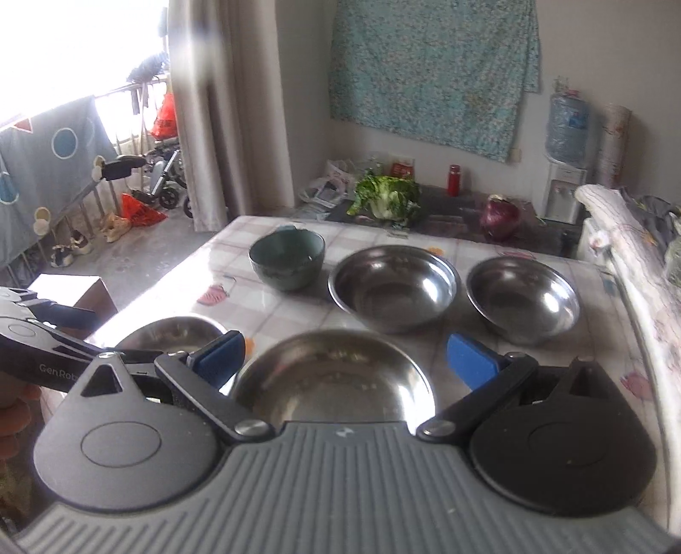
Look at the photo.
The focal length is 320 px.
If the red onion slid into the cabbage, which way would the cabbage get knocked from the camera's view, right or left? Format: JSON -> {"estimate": "left"}
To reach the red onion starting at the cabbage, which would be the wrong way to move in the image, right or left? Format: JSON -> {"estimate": "left"}
